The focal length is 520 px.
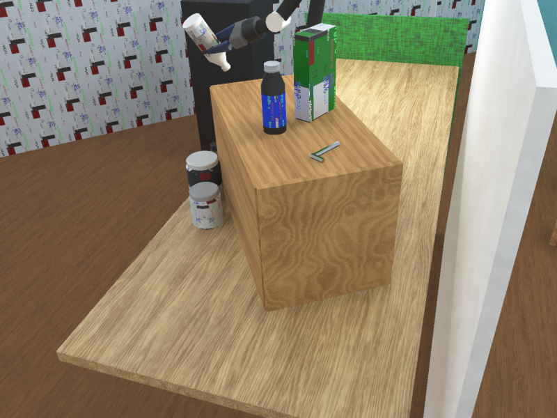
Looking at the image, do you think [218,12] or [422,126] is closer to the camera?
[422,126]

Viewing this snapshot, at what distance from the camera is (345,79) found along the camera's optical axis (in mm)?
2075

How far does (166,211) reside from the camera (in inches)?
114.85

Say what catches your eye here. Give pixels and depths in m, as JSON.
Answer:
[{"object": "bottle", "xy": [205, 40], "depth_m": 1.722}, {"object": "box", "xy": [315, 71], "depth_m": 1.037}, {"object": "jar", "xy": [206, 205], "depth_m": 1.230}]

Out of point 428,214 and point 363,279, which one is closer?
point 363,279

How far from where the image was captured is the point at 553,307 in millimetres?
2194

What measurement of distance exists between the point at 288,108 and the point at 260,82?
17.9 cm

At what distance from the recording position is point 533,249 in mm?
2511

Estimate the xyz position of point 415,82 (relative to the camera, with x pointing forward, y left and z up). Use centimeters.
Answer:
(201.9, -53.1, 49.0)

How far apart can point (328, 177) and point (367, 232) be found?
160 millimetres

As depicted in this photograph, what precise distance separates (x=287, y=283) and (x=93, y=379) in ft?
4.32

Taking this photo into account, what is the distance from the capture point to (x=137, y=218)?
2872 mm

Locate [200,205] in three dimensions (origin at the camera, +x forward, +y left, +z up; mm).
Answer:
(1228, 183, 9)

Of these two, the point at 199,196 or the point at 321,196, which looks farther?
the point at 199,196

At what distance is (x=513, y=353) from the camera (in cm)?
200.5

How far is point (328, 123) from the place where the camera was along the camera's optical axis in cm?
107.8

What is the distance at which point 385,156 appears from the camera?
0.95 m

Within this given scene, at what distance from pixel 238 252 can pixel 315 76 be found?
42.9 centimetres
